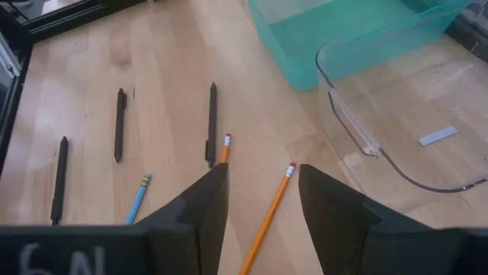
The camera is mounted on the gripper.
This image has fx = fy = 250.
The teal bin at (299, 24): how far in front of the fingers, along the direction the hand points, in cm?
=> 37.6
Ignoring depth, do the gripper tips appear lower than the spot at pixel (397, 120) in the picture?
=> yes
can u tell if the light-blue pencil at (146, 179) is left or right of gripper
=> left
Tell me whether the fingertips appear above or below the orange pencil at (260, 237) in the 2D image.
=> above
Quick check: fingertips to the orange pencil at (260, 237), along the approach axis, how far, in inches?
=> 4.4
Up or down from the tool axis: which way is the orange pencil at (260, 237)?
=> down
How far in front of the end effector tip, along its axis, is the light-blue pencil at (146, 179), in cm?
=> 18.8
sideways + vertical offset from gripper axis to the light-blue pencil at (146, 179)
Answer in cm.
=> left: 13.8, down: 11.0
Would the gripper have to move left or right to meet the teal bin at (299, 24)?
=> right
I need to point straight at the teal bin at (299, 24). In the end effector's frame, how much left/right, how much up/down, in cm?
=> right: 8.7, up: 9.1
